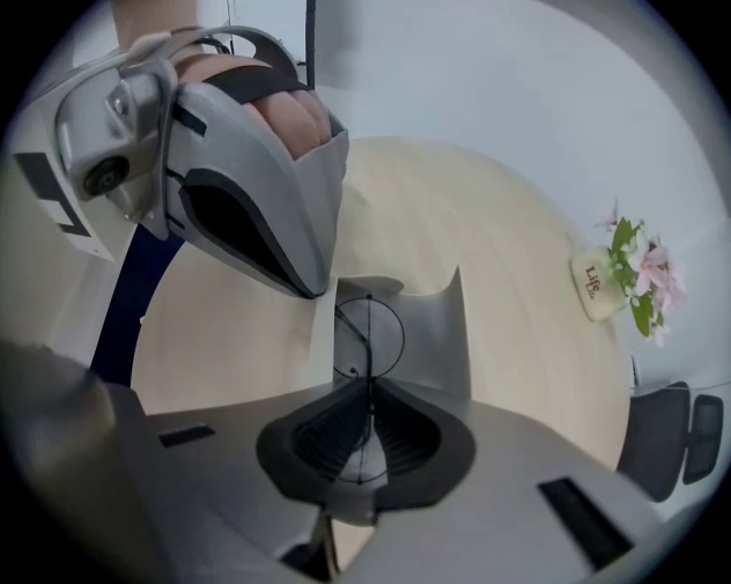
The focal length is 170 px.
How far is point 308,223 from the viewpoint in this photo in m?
0.07

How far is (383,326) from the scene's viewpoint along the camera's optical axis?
12.5 cm

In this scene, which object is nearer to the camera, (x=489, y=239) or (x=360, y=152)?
(x=489, y=239)

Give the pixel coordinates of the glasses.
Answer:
(370,335)

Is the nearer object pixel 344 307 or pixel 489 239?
pixel 344 307

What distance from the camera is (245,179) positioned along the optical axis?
43mm

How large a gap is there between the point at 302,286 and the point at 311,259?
0.069ft

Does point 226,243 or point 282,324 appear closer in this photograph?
point 226,243

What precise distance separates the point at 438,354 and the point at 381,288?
0.07 meters

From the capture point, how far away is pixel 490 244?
0.17m

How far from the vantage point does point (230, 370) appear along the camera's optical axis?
4.05 inches

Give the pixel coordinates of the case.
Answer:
(434, 333)

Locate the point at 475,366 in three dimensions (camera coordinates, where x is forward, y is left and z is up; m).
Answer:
(0.122, -0.090, -0.061)

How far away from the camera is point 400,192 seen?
0.19 metres

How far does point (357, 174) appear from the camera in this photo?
0.19 metres

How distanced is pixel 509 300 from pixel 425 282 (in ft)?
0.33

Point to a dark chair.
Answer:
(671,436)

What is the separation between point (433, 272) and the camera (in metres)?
0.15

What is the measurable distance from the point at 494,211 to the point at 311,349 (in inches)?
11.32

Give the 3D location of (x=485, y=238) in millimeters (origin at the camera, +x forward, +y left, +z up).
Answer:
(177, -141, 63)
